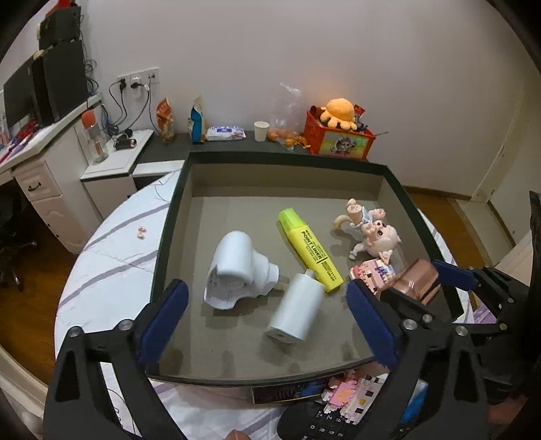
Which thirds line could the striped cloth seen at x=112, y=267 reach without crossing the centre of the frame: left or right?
left
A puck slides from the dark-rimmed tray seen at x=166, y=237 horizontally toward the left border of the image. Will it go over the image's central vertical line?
no
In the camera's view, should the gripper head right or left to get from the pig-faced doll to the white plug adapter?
left
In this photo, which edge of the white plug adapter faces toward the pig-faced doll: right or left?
right
